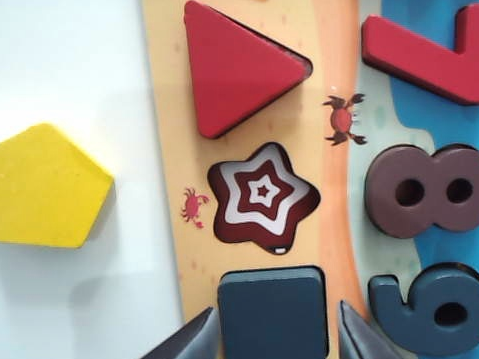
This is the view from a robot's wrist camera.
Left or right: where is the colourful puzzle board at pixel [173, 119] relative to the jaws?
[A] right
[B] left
B
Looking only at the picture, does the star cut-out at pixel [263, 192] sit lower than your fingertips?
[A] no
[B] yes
A
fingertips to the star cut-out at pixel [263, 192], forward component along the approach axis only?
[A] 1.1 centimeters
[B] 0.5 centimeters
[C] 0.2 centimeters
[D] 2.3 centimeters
D
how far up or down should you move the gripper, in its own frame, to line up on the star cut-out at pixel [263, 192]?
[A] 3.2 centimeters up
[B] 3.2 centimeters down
A
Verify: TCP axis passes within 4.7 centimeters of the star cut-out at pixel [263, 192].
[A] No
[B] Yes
B
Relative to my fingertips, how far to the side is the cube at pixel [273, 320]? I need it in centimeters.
0.1 centimeters to the left
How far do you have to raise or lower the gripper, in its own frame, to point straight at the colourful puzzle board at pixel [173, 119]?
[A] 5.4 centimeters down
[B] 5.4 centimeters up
B
